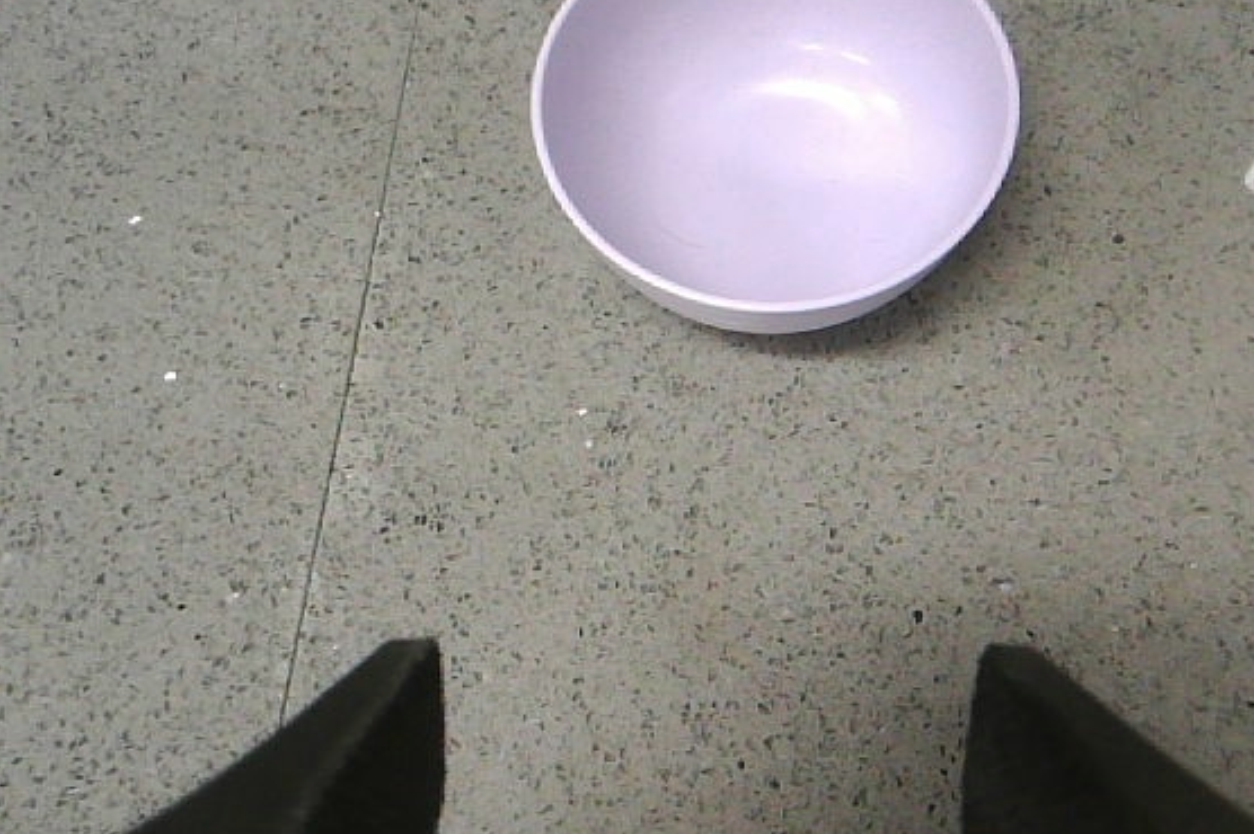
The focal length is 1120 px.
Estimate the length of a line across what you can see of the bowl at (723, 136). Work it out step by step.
Physical size ≈ 13.0 cm
Endpoints: (535, 136), (1016, 136)
Apparent size = 1016 − 535 = 481 px
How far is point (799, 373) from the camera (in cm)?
34.3
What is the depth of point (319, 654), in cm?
31.8
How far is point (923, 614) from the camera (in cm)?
31.8
